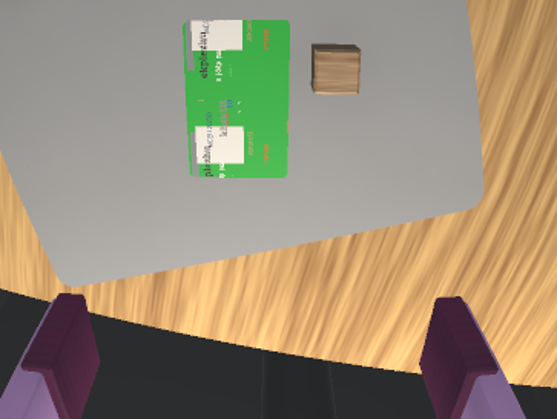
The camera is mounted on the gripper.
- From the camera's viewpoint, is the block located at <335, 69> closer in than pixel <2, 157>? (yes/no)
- Yes.
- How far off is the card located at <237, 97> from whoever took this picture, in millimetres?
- ~256 mm.
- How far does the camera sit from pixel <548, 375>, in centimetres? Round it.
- ~35 cm.
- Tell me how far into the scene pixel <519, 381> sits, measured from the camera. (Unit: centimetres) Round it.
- ~36 cm.
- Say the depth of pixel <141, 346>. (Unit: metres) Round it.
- ~0.77 m.
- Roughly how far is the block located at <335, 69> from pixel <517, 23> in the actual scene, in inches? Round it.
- ~4 in.
